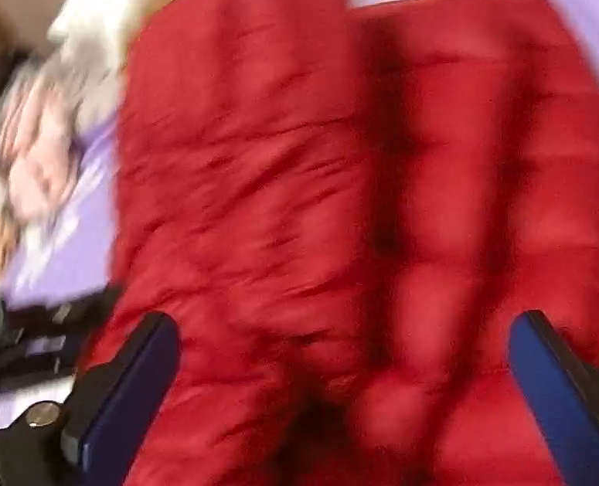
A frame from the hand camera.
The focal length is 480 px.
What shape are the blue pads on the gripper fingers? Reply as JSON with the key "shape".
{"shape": "elongated with rounded tips"}
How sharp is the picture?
Blurry, with little fine detail
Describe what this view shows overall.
A red, puffy quilted item that looks like a jacket fills most of the view, lying on a light purple surface. Two gripper fingers with blue pads reach in from the lower corners. Blurry pink and cream soft items are at the upper left, and a dark object is at the left edge.
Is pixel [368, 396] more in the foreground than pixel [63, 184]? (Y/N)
Y
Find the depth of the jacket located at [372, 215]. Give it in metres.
The camera is 0.149 meters from the jacket located at [372, 215].
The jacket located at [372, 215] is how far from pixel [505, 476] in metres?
Estimated: 0.091 meters.
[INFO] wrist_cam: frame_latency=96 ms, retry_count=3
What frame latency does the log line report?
The log line reports a frame latency of 96 ms.
